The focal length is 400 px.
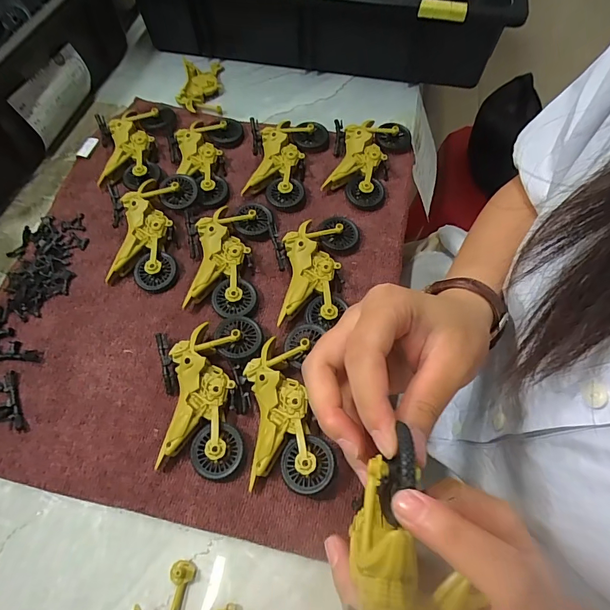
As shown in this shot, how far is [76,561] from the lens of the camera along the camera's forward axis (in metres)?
0.260

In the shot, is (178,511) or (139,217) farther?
(139,217)

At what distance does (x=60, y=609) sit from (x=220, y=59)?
1.817 feet

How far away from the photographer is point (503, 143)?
2.575 ft

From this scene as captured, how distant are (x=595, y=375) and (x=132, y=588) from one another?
0.971ft

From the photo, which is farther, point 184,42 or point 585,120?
point 184,42

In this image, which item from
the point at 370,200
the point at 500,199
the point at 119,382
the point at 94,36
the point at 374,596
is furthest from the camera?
the point at 94,36

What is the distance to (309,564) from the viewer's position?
25.4cm

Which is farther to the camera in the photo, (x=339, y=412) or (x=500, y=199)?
(x=500, y=199)

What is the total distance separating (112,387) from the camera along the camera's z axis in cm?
30.6

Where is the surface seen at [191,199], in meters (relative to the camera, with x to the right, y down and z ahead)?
(-0.107, -0.100, 0.373)

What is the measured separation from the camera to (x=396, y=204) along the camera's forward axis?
38.7 centimetres

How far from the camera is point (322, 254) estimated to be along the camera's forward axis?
345 mm

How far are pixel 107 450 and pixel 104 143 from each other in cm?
30.3

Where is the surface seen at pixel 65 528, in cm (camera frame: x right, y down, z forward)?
(-16.1, 15.1, 26.7)

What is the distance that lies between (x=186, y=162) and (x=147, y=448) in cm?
26.8

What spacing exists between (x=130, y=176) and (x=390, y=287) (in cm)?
31.1

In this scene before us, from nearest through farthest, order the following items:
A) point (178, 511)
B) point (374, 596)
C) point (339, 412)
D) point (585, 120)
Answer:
point (374, 596) → point (339, 412) → point (585, 120) → point (178, 511)

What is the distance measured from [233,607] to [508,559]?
0.644 ft

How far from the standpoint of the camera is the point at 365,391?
0.163 metres

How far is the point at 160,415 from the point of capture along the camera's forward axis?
0.293 meters

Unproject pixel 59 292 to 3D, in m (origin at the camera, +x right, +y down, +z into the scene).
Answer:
(-0.211, -0.011, 0.340)

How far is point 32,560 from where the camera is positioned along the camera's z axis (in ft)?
0.852
